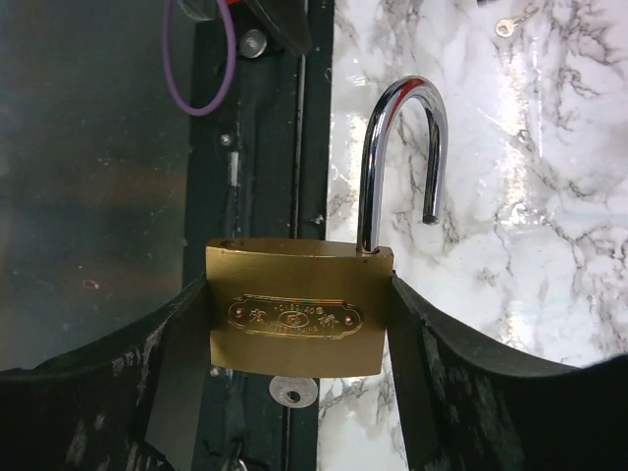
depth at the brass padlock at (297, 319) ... 0.137 m.
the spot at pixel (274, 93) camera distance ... 0.390 m.
